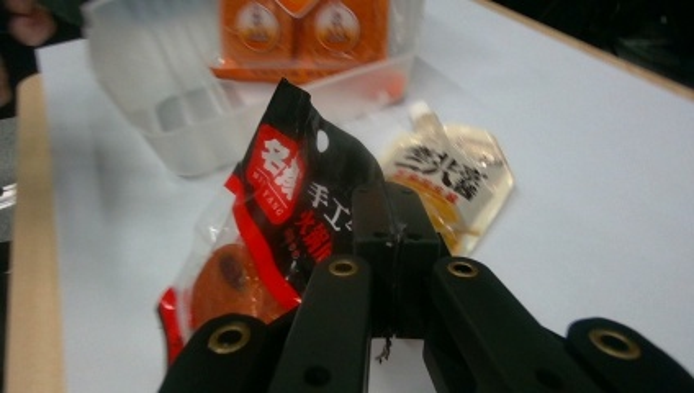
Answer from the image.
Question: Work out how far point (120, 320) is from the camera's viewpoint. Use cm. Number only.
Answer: 20.3

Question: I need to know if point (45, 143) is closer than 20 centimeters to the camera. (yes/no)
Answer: No.

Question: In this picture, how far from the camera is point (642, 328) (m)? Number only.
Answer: 0.188

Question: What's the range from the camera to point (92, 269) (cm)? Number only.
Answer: 22.5

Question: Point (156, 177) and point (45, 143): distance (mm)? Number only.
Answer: 154

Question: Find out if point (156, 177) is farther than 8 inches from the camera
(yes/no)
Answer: Yes.

